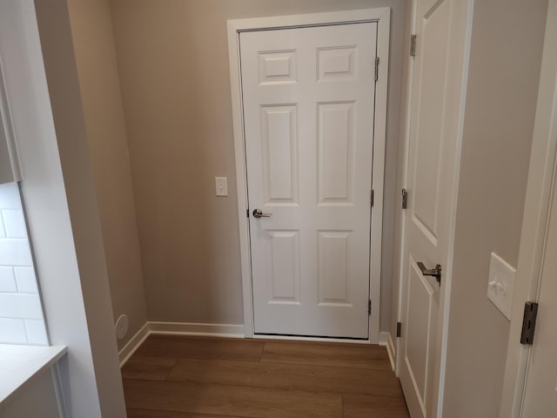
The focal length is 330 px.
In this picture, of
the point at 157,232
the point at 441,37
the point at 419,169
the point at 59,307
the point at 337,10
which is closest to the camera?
the point at 59,307

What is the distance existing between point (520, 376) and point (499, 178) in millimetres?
438

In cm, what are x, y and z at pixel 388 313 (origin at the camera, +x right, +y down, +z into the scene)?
(77, 73, 227)

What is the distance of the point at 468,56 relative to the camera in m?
0.96

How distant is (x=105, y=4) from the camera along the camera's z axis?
2.04 m

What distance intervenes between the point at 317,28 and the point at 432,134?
42.5 inches

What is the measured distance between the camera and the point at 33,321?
3.40 feet

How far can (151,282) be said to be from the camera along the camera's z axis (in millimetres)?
2482

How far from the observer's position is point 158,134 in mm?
2232

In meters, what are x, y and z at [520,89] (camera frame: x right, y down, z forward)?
(0.52, -0.26, 0.71)

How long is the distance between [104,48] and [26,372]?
6.18 ft

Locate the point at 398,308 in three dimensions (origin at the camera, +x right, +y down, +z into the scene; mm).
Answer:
(711, 592, 1932)

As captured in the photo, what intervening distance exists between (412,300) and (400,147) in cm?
87

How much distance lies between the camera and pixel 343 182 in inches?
83.5

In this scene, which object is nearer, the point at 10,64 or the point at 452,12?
the point at 10,64

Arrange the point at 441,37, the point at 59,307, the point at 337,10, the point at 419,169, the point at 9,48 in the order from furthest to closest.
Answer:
the point at 337,10
the point at 419,169
the point at 441,37
the point at 59,307
the point at 9,48

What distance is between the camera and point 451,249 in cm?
108

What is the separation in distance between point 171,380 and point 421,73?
7.27ft

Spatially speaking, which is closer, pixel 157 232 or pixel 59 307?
pixel 59 307

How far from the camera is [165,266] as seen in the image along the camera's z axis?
2.43 meters

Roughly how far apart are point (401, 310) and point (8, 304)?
1.79m

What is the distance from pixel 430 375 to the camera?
133 cm

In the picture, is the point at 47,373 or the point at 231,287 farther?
the point at 231,287
